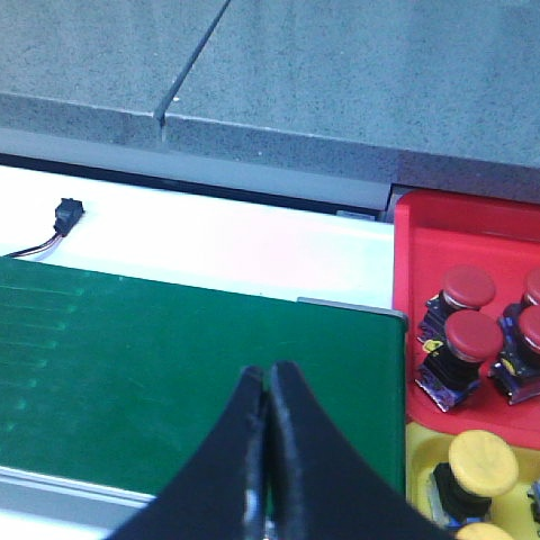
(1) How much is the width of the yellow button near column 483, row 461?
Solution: From the image, the width of the yellow button near column 483, row 461 is estimated at 3.7 centimeters.
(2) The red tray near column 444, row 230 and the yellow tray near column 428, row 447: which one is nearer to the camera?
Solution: From the camera's viewpoint, the closer of the red tray near column 444, row 230 and the yellow tray near column 428, row 447 is the yellow tray.
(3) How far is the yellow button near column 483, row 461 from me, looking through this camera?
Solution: The scene depth at the yellow button near column 483, row 461 is 30.9 centimeters.
